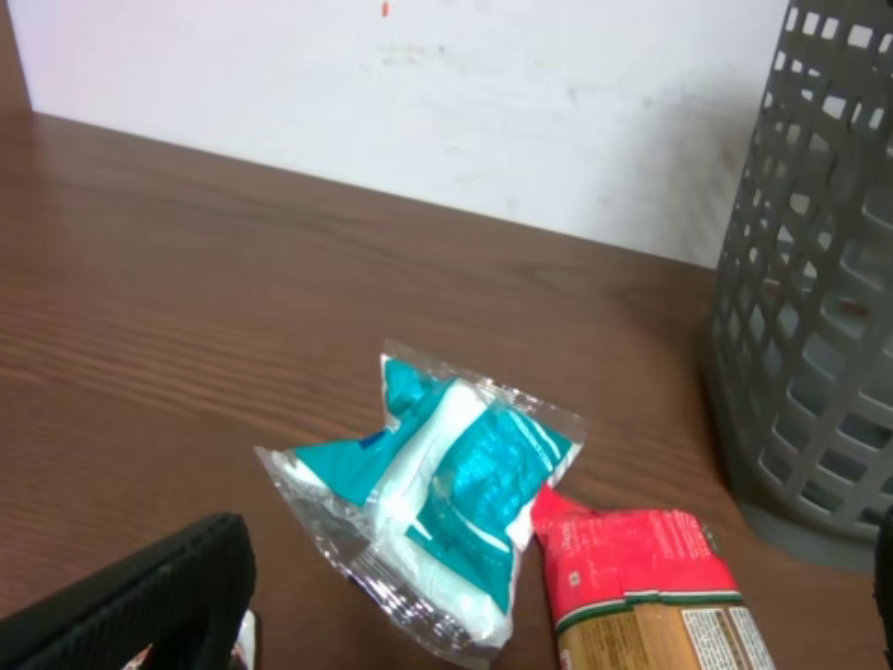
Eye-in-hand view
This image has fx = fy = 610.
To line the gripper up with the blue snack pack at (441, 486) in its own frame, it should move 39 mm to the left and 90 mm down.
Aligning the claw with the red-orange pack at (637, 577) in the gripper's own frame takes 40 mm to the right and 124 mm down.
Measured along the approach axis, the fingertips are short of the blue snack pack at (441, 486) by 122 mm.
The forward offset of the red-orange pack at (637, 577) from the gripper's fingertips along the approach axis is 106 mm.
